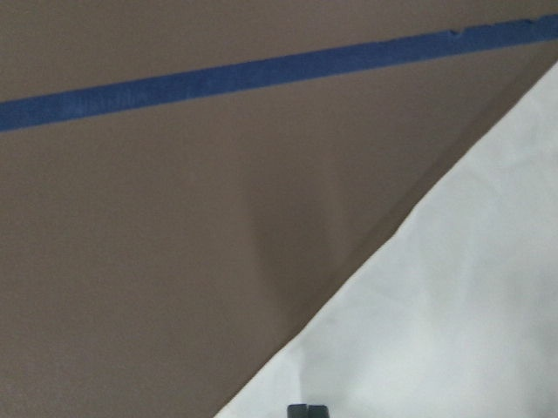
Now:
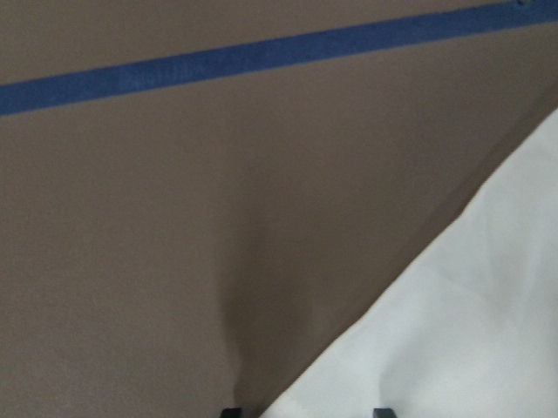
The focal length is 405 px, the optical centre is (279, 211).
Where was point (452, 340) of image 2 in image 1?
[386, 352]
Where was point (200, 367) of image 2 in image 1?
[141, 383]
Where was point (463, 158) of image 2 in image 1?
[396, 180]
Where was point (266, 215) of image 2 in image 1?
[206, 235]
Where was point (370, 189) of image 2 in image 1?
[307, 210]
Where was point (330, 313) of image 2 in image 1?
[269, 328]
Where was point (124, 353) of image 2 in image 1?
[66, 370]
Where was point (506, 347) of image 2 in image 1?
[437, 359]
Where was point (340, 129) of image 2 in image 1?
[278, 152]
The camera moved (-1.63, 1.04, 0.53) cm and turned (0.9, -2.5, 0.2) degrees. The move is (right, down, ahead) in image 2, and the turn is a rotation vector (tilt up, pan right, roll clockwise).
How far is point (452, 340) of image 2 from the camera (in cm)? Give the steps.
Same point in image 1: (386, 352)
Lens distortion: small
With the camera's turn undone = (386, 352) rotated by (-0.9, 2.5, -0.2) degrees = (406, 361)
Shift in x = 406 - 452 = -46 px
Pixels from centre = 406 - 279 = 127 px
Depth = (focal length · move right - pixels from centre · move ahead) / shift = (405 · (-1.63) - 127 · 0.53) / (-46) = (-660.15 - 67.31) / (-46) = -727.46 / (-46) = 15.8 cm
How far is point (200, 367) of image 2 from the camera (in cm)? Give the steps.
Same point in image 1: (141, 383)
Lens distortion: small
With the camera's turn undone = (141, 383) rotated by (-0.9, 2.5, -0.2) degrees = (160, 389)
Shift in x = 160 - 200 = -40 px
Pixels from centre = 160 - 279 = -119 px
Depth = (focal length · move right - pixels from centre · move ahead) / shift = (405 · (-1.63) - (-119) · 0.53) / (-40) = (-660.15 - (-63.07)) / (-40) = -597.08 / (-40) = 14.9 cm
